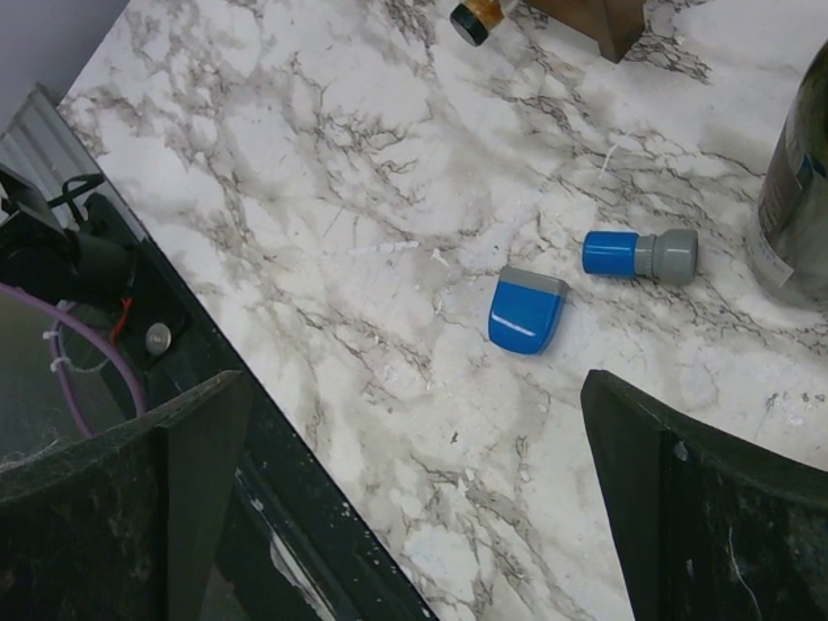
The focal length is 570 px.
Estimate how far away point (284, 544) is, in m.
0.432
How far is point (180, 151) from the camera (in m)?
0.542
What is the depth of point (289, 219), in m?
0.478
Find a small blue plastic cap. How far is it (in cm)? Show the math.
Location: (609, 246)
Edge pixels: (583, 251), (634, 255)
Size in the image = √((634 - 583)² + (255 - 251)²) = 51 px
True size ≈ 3.0 cm
Distance from the camera = focal length · true size / size in the image = 570 · 3.0 / 51 = 33.5 cm
